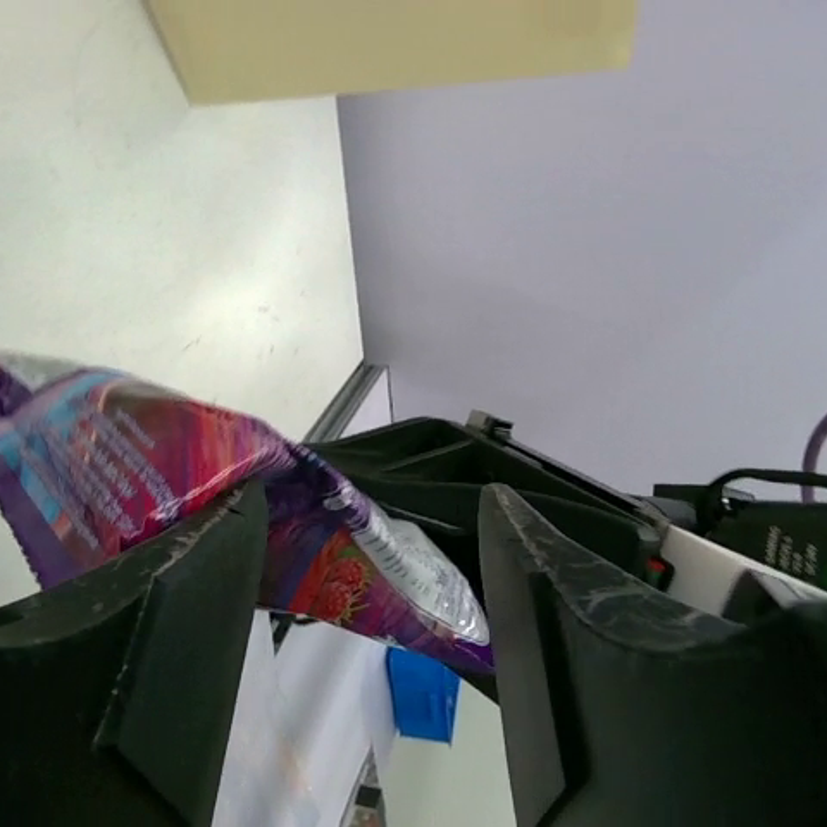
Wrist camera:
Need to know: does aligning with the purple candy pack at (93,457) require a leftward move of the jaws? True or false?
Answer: true
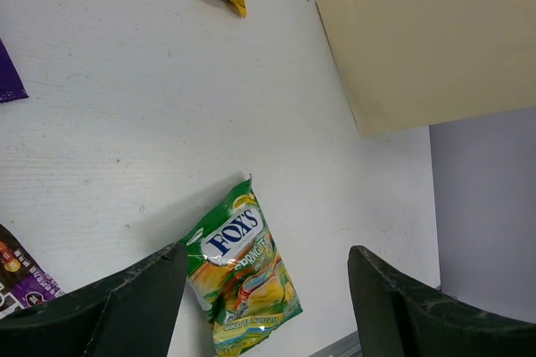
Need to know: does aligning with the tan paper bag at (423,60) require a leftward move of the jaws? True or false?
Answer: false
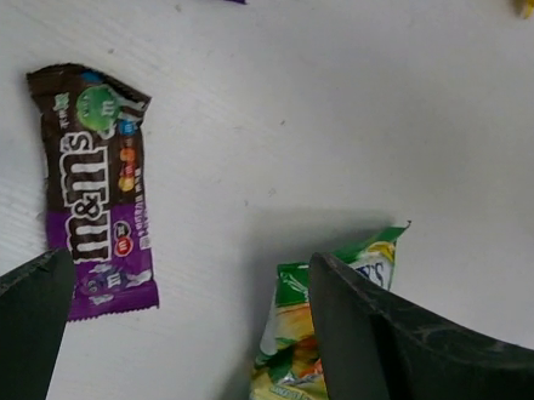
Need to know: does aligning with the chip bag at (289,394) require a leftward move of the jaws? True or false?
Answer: false
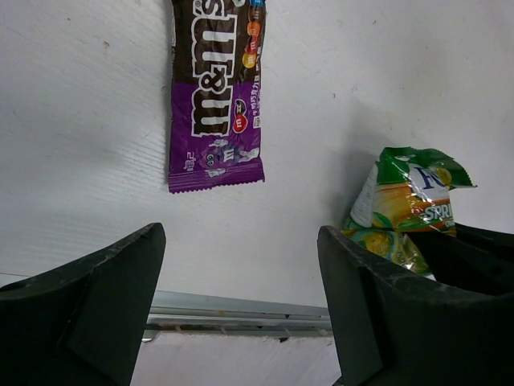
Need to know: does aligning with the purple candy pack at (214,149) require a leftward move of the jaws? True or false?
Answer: true
